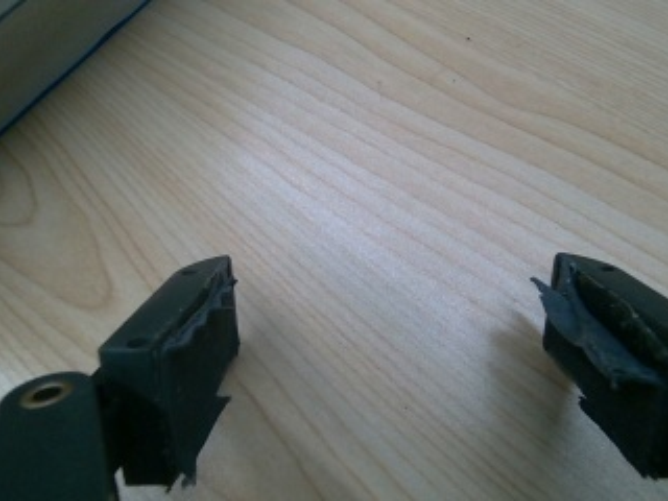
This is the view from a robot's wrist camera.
**Question:** Range to the surface at (180, 199) (centimeters)? Leave out the unit.
**Answer:** 12.7

**Question:** Which one is farther, camera-wise: the surface at (326, 138) or the surface at (145, 406)?
**Answer:** surface at (326, 138)

**Question:** Say the depth of the surface at (65, 241). (Unit: centimeters) Leave out the unit.
**Answer:** 12.1

